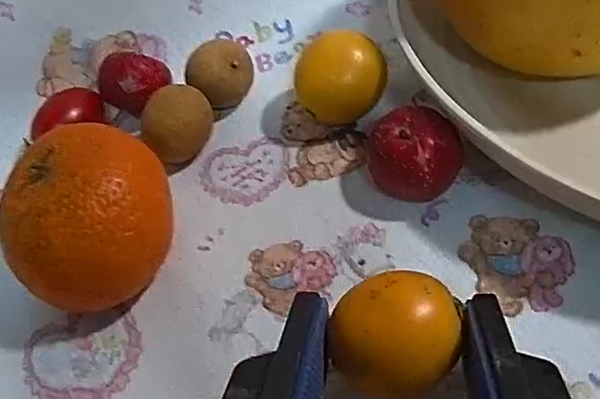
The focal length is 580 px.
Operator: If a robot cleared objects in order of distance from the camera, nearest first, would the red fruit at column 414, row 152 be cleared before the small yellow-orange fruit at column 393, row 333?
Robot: no
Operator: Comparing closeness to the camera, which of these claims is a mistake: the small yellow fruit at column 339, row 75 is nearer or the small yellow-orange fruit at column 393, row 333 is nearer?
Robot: the small yellow fruit is nearer
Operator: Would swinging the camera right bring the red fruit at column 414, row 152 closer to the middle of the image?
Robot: yes
